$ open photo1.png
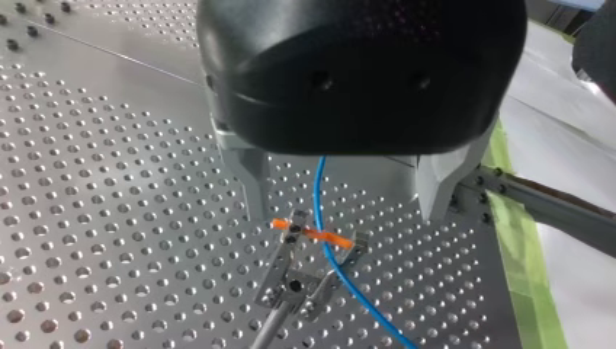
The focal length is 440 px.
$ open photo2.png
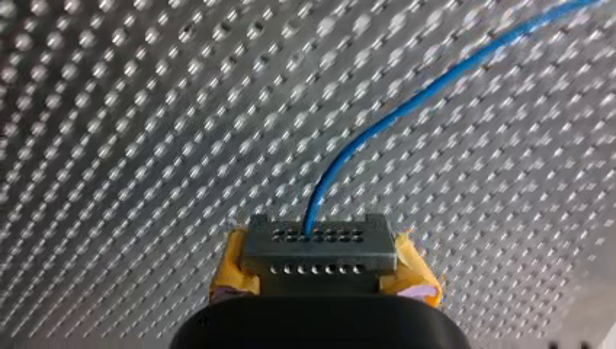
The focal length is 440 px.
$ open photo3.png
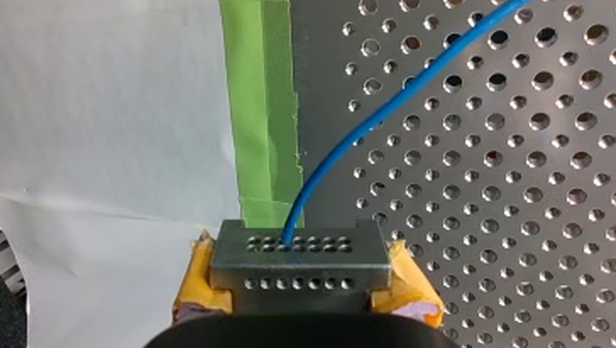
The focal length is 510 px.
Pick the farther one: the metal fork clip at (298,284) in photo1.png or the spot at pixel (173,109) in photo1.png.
spot at pixel (173,109) in photo1.png
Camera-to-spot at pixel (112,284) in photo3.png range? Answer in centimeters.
42.3
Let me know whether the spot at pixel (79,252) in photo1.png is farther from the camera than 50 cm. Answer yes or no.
no
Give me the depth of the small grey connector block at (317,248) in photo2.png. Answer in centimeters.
11.6
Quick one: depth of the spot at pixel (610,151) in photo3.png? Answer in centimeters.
25.0
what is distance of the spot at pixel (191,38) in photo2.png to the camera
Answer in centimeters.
25.7
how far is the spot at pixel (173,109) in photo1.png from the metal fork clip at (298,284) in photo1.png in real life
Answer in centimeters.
28.7
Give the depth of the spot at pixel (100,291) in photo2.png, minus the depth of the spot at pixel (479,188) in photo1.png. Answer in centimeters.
-9.8
